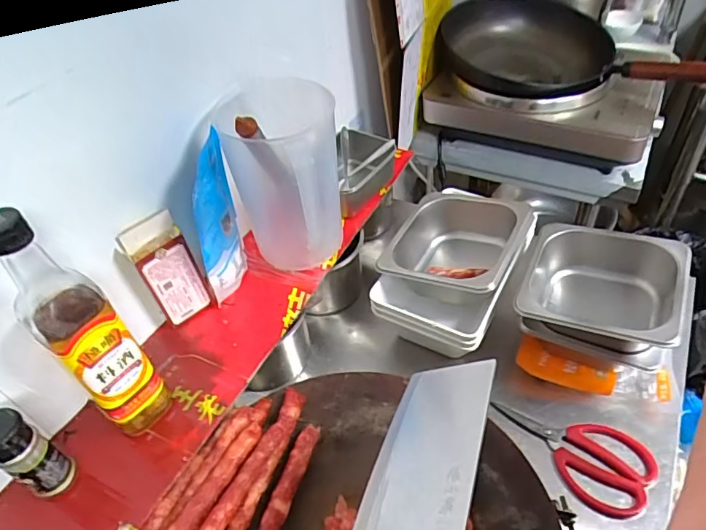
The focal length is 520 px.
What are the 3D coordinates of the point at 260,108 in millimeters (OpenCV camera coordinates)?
(-119, -204, 687)

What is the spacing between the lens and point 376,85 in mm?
911

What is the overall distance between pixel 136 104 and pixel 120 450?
472 millimetres

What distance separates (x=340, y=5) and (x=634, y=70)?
1.784ft

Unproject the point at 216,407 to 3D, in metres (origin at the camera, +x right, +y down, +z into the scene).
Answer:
(-0.144, 0.152, 0.564)

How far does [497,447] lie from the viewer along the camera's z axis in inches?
20.17

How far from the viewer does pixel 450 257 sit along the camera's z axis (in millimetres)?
762

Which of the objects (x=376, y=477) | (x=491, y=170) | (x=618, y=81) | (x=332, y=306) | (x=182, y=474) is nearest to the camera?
(x=376, y=477)

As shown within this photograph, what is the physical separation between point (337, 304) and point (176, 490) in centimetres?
33.5

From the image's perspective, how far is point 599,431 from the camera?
60.3cm

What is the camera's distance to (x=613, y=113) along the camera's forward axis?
91.8 cm

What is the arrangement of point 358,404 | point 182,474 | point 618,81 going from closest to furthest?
point 182,474, point 358,404, point 618,81

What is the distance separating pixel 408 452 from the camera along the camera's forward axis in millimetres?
362

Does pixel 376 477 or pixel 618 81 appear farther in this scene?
pixel 618 81

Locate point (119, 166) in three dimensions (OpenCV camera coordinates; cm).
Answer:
(-35.5, -15.1, 81.9)

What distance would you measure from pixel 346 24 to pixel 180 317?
0.500 meters

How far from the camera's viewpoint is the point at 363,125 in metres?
1.021

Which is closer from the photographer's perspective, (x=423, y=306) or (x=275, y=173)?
(x=275, y=173)

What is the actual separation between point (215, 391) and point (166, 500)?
4.59 inches

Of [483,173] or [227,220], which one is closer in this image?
[227,220]

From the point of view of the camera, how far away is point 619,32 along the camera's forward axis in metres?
1.334

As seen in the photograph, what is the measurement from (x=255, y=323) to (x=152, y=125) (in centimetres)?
35.5

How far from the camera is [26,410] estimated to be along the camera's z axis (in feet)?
1.723
